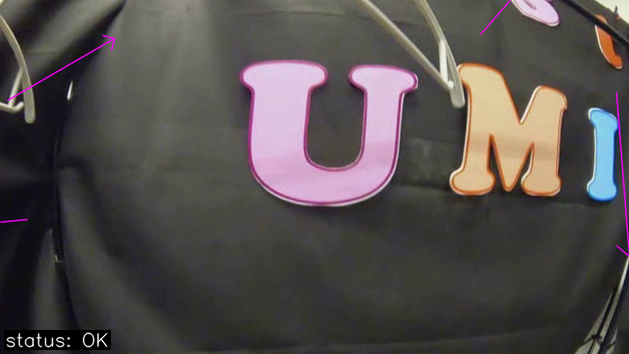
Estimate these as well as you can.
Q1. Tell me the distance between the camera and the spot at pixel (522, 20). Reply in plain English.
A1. Estimated at 62 cm.

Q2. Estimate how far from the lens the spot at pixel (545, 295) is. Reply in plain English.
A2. 59 cm or so.

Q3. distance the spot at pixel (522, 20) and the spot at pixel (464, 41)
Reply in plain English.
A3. Best guess: 24 cm.

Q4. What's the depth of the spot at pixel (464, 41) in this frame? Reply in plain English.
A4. The camera is 59 cm from the spot at pixel (464, 41).

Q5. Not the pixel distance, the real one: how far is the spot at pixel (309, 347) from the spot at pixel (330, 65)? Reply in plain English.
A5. ~59 cm

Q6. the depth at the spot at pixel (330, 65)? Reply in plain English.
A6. The depth is 57 cm.

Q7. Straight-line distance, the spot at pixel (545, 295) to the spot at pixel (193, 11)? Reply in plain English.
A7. They're about 105 cm apart.

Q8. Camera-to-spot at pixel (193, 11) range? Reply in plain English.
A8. The depth is 54 cm.

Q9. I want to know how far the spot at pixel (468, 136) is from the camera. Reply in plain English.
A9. I'd say 57 cm.

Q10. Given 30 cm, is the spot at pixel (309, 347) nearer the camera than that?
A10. Nope.

